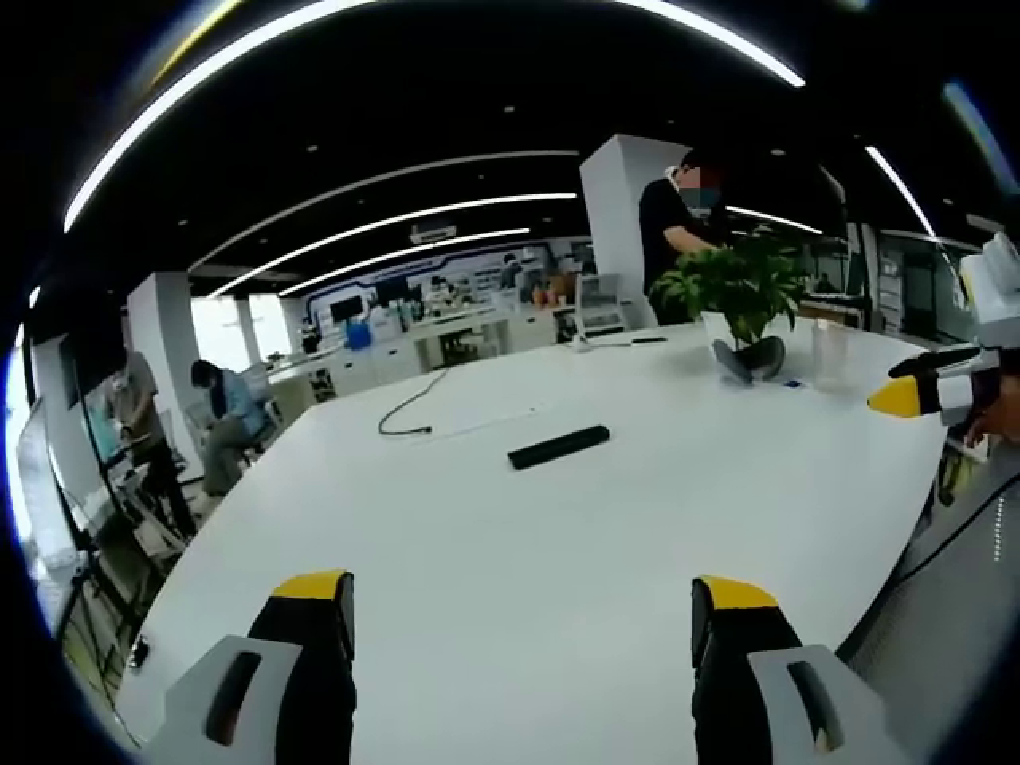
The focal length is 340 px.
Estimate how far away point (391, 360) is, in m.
2.582
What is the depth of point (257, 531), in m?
0.366
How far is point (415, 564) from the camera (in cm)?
30.2
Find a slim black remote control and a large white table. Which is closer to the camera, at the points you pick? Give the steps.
Slim black remote control: at (558, 445), depth ≈ 47.8 cm
Large white table: at (526, 574), depth ≈ 27.6 cm
Compare the depths: 27.6 < 47.8
Closer to the camera: large white table
